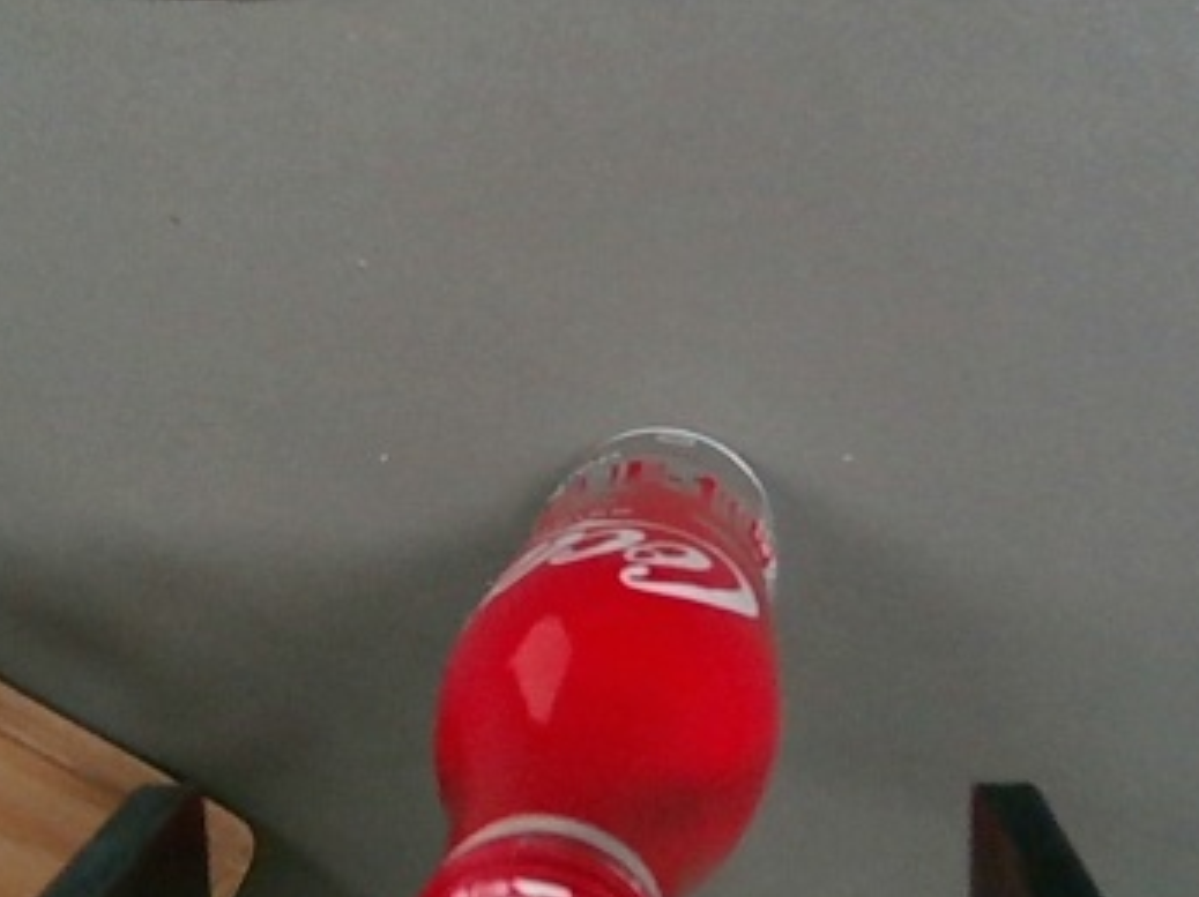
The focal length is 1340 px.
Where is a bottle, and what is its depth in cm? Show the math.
Location: (608, 732)
Edges: (438, 761), (740, 837)
Size in pixels = sqrt((740 - 438)^2 + (837 - 761)^2) = 311 px
Actual size: about 4.4 cm
Depth = focal length * actual size / size in pixels = 1340 * 4.4 / 311 = 19.0 cm
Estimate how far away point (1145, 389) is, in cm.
30.4
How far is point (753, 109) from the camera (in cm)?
30.0
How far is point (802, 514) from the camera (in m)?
0.31
